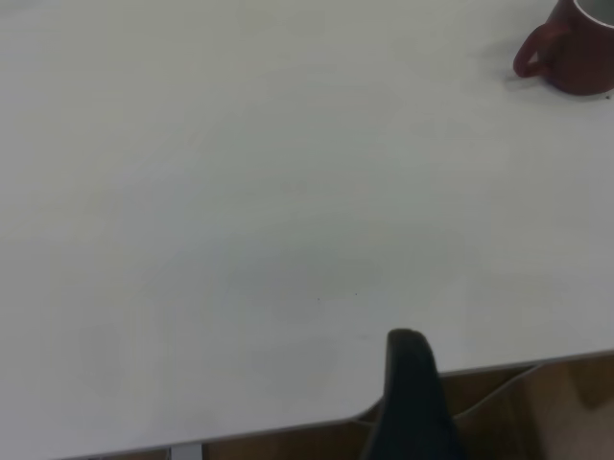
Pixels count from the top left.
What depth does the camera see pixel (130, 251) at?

The camera is 51.1 centimetres from pixel (130, 251).

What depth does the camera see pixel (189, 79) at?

The camera is 59.1 centimetres from pixel (189, 79).

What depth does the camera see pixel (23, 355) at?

The camera is 47.3 centimetres from pixel (23, 355).

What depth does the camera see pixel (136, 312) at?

The camera is 48.7 centimetres from pixel (136, 312).

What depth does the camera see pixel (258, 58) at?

The camera is 60.2 centimetres from pixel (258, 58).

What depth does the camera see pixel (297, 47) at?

The camera is 60.8 centimetres from pixel (297, 47).

